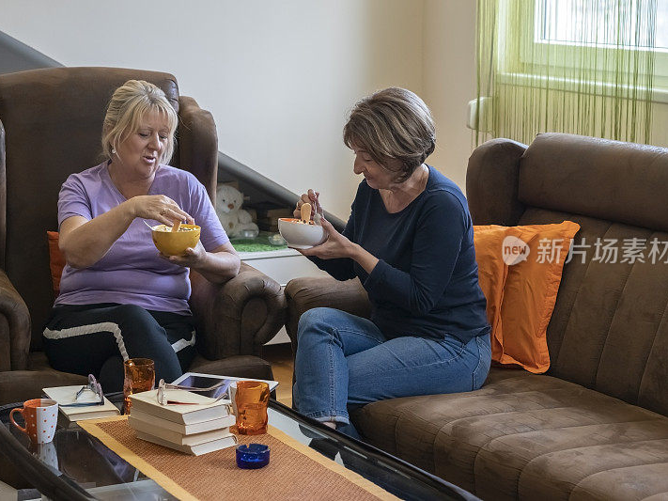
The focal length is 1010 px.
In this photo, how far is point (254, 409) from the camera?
1.97 m

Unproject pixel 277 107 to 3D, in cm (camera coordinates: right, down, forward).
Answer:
(-24, -61, 431)

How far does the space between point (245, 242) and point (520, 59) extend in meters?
1.37

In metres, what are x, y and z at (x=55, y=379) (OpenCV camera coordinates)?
(-0.70, 0.33, 2.56)

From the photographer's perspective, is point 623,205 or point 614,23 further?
point 614,23

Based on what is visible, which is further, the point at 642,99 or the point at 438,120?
the point at 438,120

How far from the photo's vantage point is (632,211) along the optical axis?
2.59 meters

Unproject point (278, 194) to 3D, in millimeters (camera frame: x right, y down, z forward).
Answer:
(-240, -244, 4375)

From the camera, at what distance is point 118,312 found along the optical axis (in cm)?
255

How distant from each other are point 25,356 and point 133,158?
60cm

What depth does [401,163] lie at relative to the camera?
244 centimetres

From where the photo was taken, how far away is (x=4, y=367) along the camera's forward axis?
256cm

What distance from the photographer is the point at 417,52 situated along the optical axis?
4562mm

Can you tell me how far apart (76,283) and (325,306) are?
674mm

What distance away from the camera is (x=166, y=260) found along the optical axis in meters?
2.80

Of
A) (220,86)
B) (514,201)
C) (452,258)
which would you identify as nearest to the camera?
(452,258)

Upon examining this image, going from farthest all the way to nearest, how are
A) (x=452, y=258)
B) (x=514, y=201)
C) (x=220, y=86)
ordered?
(x=220, y=86)
(x=514, y=201)
(x=452, y=258)

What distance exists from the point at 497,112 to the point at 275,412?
2.15 meters

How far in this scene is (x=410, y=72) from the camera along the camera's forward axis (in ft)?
15.0

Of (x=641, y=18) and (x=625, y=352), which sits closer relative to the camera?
(x=625, y=352)

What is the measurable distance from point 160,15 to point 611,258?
2.21 m

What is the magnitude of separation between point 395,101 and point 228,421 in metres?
0.94

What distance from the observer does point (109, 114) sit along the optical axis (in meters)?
2.77
